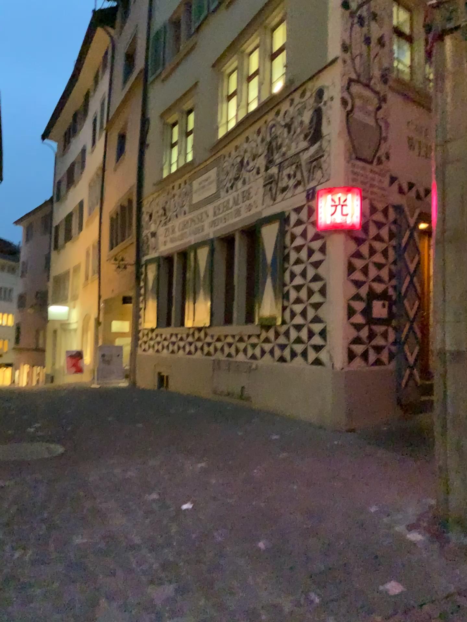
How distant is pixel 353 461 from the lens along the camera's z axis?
14.8 ft

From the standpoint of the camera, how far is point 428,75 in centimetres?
352

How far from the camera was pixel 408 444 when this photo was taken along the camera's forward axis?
16.2 ft

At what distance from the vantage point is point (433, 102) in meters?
3.51

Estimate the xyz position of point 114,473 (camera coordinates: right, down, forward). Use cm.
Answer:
(-95, 136, 413)

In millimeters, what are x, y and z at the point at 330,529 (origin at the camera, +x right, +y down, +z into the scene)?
(606, 1392, 3176)

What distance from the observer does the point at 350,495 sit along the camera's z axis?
3734 mm

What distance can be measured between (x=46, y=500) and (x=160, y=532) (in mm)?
934

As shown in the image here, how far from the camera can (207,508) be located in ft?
11.5

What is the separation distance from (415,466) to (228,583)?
2368mm

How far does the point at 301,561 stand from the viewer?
9.18 feet

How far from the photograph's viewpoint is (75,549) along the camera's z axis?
2.83m

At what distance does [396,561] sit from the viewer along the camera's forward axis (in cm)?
281

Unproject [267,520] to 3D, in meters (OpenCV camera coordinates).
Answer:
(0.23, 1.39, 3.32)
